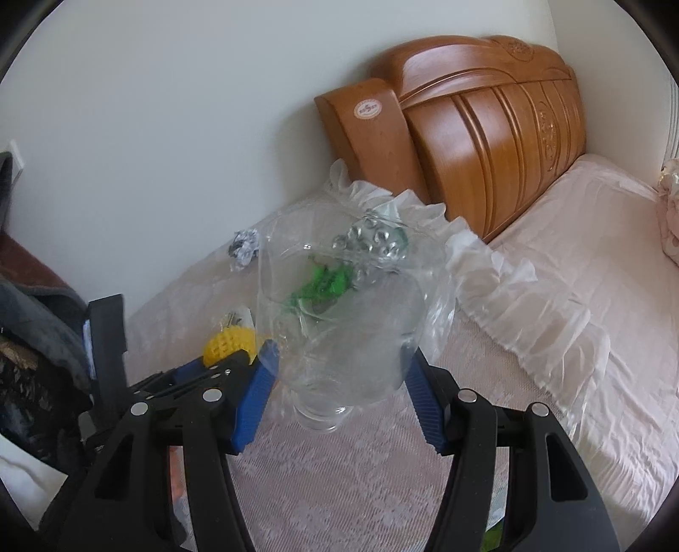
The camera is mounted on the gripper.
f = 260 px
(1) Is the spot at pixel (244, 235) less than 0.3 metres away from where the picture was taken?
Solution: No
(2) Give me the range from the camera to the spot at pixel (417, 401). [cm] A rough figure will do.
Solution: 9
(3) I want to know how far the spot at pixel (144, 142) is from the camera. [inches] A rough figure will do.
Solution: 14
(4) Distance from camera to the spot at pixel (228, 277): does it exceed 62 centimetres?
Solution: No
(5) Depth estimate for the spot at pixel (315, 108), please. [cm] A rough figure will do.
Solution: 46
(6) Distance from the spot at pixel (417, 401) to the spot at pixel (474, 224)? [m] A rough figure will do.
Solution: 0.62
